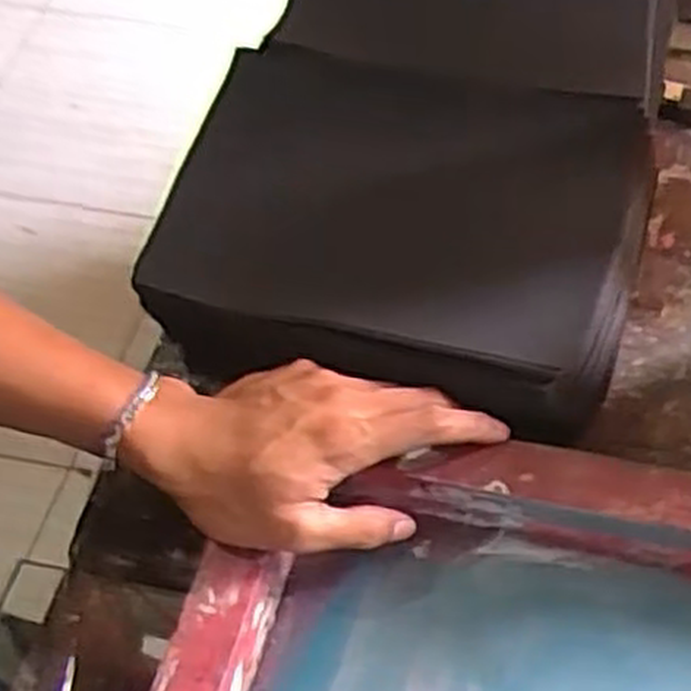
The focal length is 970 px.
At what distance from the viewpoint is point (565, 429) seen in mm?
487

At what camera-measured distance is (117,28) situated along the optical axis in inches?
66.69

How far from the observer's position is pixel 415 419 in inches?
17.70

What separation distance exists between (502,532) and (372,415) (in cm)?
9.6

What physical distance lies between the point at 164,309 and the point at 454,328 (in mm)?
153

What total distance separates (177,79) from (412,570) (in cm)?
129.2

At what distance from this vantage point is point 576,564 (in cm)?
46.8

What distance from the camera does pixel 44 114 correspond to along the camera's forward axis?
1645 mm

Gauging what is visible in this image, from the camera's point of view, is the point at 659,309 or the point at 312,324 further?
the point at 659,309

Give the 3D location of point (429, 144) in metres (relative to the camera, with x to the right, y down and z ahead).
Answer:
(0.050, -0.113, 0.556)

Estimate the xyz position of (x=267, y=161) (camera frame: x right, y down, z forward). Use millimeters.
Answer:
(-40, -100, 558)

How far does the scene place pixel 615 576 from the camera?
1.512ft

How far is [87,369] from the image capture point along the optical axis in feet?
1.508

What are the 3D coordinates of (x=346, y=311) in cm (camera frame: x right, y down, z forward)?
(0.3, -1.6, 49.1)

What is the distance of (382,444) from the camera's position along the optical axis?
44.6cm

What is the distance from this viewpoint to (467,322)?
0.474 m

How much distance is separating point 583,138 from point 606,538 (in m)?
0.223

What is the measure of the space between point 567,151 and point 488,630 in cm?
26.1

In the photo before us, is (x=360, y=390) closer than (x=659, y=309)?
Yes

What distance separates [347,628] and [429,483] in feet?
0.264
